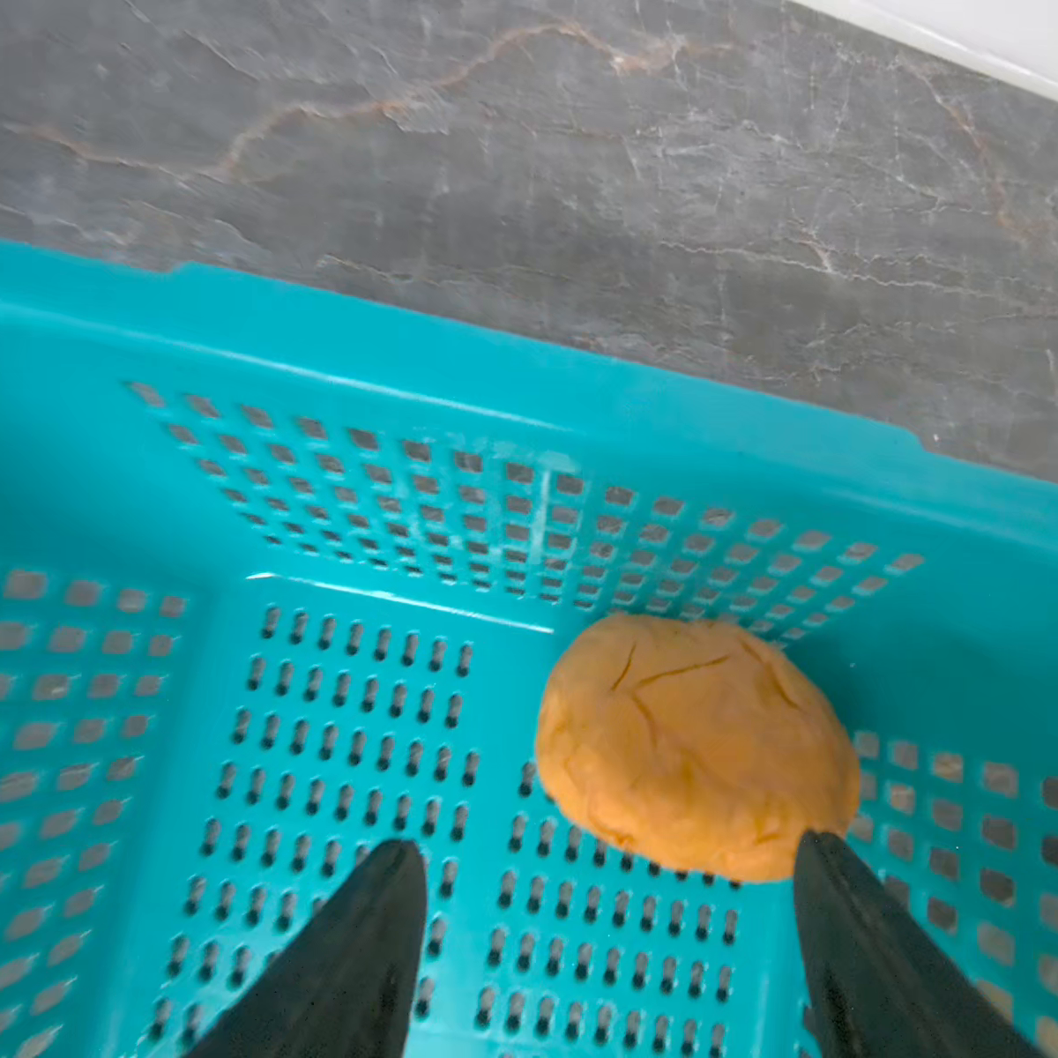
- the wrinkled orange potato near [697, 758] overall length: 0.087 meters
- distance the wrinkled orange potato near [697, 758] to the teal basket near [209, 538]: 0.148 meters
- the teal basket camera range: 0.170 meters
